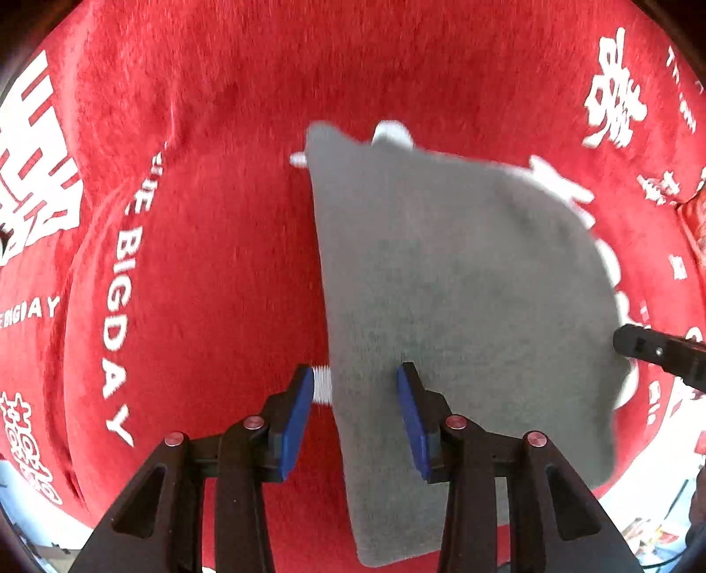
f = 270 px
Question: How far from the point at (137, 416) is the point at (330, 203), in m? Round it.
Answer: 0.21 meters

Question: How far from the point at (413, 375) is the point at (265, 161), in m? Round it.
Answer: 0.21 meters

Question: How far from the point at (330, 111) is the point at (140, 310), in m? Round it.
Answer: 0.24 meters

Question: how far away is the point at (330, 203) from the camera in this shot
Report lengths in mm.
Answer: 150 millimeters

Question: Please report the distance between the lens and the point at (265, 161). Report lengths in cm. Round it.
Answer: 21 centimeters

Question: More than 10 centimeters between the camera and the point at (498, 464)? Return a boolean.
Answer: False

